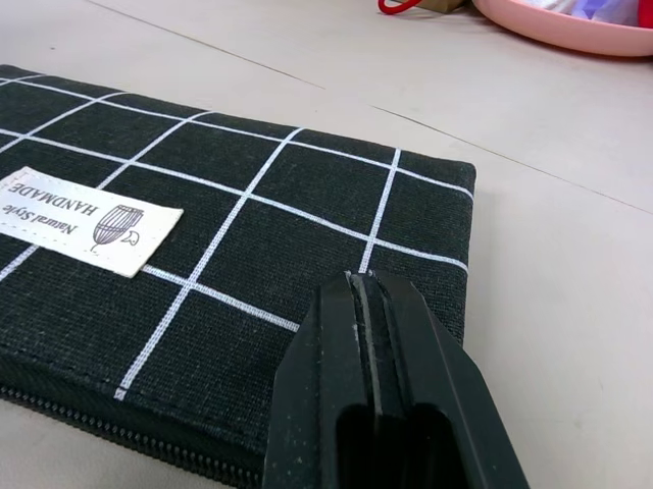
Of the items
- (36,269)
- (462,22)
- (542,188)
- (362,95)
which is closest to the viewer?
(36,269)

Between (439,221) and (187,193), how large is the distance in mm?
81

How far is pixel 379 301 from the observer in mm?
82

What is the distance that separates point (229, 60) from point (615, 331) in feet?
0.789

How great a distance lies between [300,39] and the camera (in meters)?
0.288

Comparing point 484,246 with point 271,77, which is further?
point 271,77

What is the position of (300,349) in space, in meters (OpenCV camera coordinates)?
(-0.004, 0.019, 0.073)

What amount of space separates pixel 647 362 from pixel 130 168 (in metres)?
0.169

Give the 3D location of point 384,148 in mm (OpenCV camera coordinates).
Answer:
(25, -37, 156)

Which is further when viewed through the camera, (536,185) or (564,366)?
(536,185)

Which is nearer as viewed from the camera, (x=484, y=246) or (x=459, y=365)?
(x=459, y=365)

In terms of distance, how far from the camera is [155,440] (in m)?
0.082

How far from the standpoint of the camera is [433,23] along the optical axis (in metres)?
0.346

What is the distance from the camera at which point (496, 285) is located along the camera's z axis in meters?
0.135

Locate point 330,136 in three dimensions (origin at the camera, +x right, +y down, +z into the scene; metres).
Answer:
(0.004, -0.042, 0.157)

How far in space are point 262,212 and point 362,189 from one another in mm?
35

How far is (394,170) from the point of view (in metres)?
0.146

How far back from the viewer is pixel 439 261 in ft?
0.389

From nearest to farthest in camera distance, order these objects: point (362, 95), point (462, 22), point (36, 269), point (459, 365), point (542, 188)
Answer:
point (459, 365) → point (36, 269) → point (542, 188) → point (362, 95) → point (462, 22)

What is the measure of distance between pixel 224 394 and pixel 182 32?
27.4 cm

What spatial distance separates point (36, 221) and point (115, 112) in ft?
0.212

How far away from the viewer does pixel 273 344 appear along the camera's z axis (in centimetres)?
9.0

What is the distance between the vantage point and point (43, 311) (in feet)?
0.300
